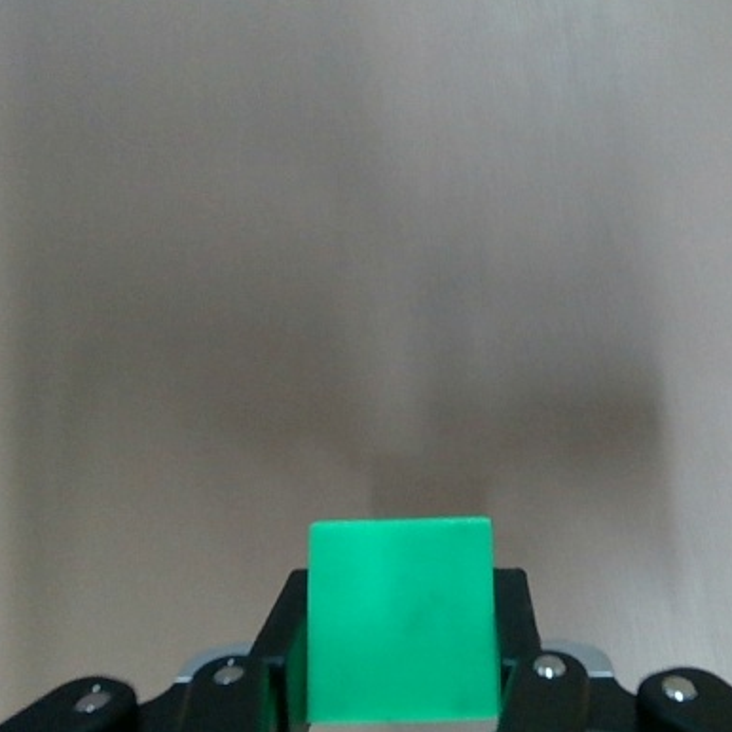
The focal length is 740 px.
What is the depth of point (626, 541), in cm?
21.8
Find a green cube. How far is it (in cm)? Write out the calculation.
Pixel: (402, 640)
Edge pixels: (403, 520), (403, 721)
Size in the image = 721 − 520 = 201 px
Actual size ≈ 3.4 cm
Distance from the camera = focal length × actual size / size in the image = 740 × 3.4 / 201 = 12.5 cm
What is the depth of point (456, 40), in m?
0.25
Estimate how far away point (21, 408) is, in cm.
25.5
